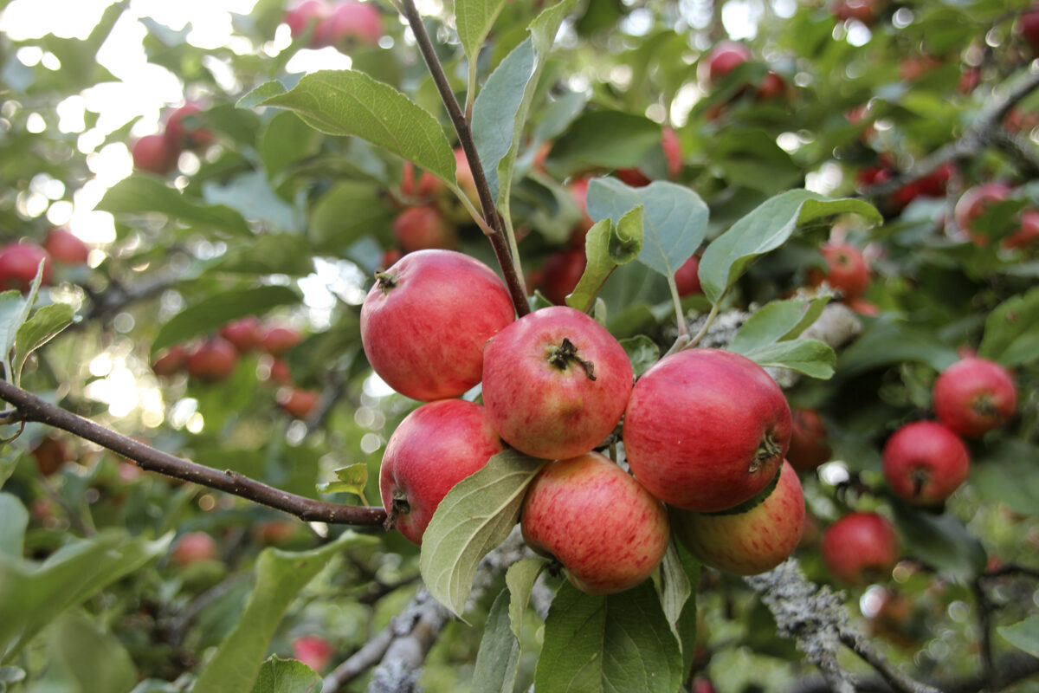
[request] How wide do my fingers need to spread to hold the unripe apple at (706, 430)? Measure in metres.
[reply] 0.059
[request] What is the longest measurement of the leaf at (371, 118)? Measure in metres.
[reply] 0.074
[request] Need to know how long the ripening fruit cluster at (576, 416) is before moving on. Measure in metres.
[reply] 0.174
